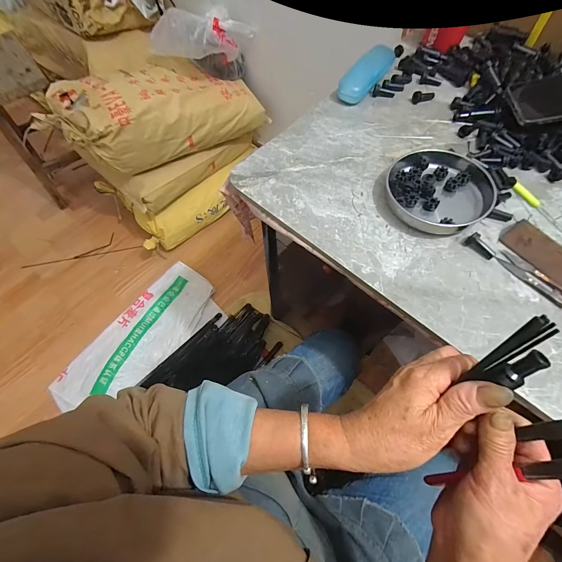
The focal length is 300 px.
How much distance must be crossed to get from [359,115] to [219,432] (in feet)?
1.744

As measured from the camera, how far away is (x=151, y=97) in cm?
95.0

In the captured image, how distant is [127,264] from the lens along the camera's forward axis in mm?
1301

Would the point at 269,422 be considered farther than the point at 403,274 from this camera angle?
No

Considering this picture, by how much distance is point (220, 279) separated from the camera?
1.282 m

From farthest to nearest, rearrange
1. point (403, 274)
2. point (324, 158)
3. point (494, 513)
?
point (324, 158), point (403, 274), point (494, 513)

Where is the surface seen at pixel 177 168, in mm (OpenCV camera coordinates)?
(-387, -421, 1121)

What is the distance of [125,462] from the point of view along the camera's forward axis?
0.723 feet

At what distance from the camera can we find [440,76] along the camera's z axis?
56.4cm

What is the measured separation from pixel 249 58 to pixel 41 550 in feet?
4.514

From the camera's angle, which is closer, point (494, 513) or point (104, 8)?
point (494, 513)

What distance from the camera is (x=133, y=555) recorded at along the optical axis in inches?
5.43

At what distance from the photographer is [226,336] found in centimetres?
105.5

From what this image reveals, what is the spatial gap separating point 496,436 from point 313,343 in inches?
14.97

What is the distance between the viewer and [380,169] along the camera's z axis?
465 mm

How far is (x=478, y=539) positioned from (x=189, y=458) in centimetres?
21.6

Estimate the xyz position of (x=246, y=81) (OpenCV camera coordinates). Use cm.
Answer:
(-13.7, -79.0, 118.5)

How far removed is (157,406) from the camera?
10.40 inches

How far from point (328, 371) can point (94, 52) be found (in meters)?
1.466

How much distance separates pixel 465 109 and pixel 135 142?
0.912 m

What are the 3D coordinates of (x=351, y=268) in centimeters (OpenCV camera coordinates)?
(9.2, -1.6, 39.1)

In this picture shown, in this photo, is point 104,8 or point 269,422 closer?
point 269,422

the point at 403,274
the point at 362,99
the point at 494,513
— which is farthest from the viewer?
the point at 362,99
